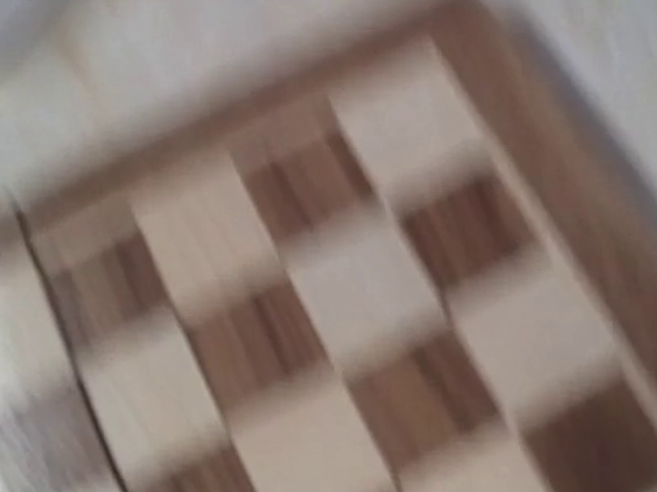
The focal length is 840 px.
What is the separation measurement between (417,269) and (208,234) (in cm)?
5.4

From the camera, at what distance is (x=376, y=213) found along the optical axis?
0.21 m

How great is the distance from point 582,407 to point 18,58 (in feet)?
0.70

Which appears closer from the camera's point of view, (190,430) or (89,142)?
(190,430)

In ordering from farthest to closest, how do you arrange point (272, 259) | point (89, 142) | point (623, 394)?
point (89, 142), point (272, 259), point (623, 394)

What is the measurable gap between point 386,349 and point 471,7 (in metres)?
0.10

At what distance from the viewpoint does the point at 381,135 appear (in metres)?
0.22

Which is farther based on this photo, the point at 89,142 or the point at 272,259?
the point at 89,142

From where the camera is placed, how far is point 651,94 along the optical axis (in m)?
0.24

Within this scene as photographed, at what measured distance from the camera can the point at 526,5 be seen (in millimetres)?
256

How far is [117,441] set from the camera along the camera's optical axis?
0.20 m

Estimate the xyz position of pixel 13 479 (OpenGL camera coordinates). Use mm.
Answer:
(-78, -58, -199)

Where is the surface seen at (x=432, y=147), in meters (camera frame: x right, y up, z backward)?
(0.027, 0.026, -0.216)

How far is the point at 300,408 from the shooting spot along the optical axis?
0.20 meters

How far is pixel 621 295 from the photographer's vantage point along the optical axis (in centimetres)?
19.6

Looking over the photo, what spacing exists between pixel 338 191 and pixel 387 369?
0.05m

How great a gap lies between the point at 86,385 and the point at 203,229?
0.162 ft

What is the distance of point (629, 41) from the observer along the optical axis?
247 mm

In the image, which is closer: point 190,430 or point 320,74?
point 190,430

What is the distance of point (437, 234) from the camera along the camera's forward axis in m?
0.21

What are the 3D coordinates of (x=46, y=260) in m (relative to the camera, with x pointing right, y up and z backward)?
(-0.075, -0.004, -0.218)

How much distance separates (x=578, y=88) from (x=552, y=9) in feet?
0.10

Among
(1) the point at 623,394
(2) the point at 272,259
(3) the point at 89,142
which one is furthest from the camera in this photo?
(3) the point at 89,142
